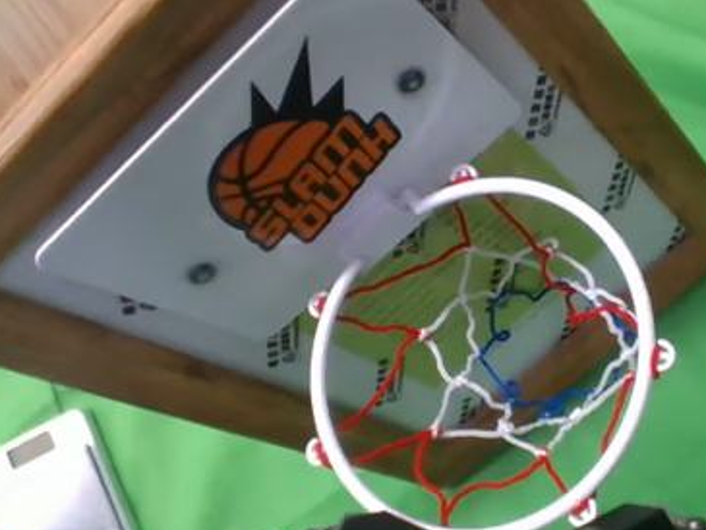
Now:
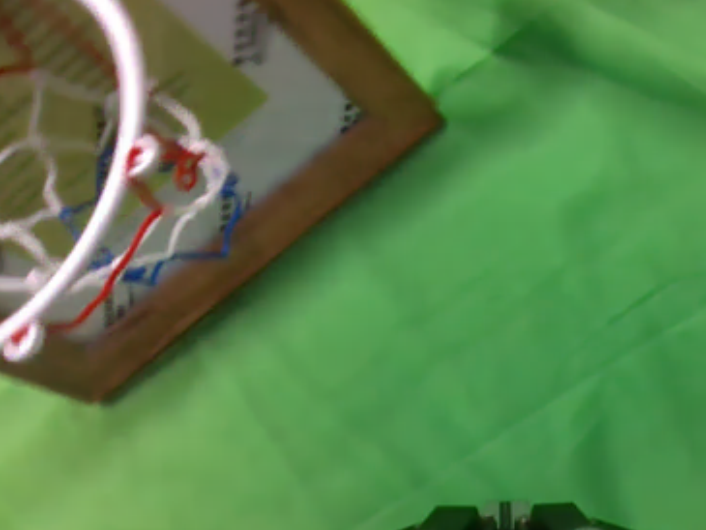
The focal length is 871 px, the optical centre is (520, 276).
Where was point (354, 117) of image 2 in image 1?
[681, 236]
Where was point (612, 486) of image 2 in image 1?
out of view
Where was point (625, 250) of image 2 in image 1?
out of view
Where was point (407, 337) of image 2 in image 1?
out of view
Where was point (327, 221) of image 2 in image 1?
hidden
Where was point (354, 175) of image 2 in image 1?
[676, 286]
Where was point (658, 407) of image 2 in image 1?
out of view
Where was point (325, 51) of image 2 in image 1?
[676, 192]
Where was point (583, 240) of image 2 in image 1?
out of view
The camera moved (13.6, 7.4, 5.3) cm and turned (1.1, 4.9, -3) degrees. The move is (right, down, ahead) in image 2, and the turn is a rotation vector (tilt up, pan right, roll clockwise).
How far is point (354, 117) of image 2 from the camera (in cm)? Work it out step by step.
Same point in image 1: (681, 236)
Lens distortion: small
Without the rotation = (681, 236) rotated by (-1.1, -4.9, 3) degrees = (606, 260)
Disparity in x = 606 - 354 = 252 px
Pixels from centre = 606 - 520 = 86 px
Depth = (focal length * move right - pixels from centre * move ahead) / disparity = (871 * 13.6 - 86 * 5.3) / 252 = (11845.6 - 455.8) / 252 = 11389.8 / 252 = 45.2 cm
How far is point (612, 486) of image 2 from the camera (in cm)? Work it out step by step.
Same point in image 1: out of view, so can't triangulate
Estimated depth ~ 45.2 cm
